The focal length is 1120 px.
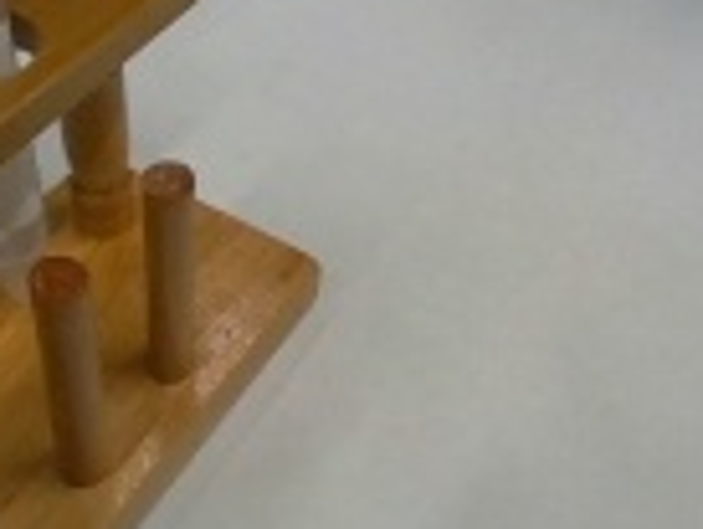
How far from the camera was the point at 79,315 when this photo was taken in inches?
7.31

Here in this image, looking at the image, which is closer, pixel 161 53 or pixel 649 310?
pixel 649 310

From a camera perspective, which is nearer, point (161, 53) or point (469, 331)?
point (469, 331)

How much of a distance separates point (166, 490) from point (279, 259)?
2.34 inches

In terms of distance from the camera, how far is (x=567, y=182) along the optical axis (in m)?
0.314

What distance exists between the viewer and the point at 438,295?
11.12 inches

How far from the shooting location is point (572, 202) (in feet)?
1.012

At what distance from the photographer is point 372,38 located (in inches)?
13.81

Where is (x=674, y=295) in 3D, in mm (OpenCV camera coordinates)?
(84, 8, 288)

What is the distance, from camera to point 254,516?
0.782 ft

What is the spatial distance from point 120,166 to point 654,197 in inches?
5.90

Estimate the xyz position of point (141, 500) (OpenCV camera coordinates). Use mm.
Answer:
(-42, 47, 227)

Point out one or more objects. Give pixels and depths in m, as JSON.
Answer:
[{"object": "wooden tube rack", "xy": [74, 2], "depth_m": 0.210}]

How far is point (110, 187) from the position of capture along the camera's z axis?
25.4 centimetres

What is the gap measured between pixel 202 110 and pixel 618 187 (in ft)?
0.396

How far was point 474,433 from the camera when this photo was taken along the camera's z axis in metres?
0.256

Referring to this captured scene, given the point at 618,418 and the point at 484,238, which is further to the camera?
the point at 484,238

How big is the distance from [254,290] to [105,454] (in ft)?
0.186
